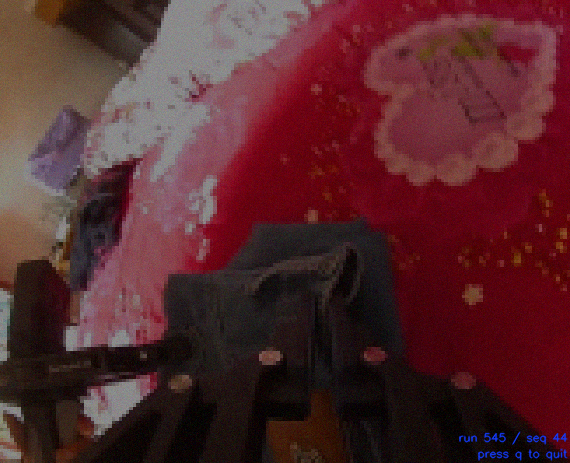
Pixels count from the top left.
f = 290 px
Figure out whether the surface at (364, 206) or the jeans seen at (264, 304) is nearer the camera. That would be the jeans seen at (264, 304).
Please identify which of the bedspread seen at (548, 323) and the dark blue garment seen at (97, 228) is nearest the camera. The bedspread is nearer the lens.
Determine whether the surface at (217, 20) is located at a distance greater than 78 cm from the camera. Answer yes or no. no
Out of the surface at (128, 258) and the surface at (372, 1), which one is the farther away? The more distant is the surface at (128, 258).
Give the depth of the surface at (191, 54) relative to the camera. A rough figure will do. I'd say 56 cm.
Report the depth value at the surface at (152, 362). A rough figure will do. It's 18 cm away.
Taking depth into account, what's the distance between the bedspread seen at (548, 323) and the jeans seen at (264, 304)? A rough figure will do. 16 cm or so.
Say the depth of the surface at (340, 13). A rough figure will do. I'd estimate 40 cm.
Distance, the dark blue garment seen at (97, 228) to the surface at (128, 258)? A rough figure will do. Somewhere around 27 cm.
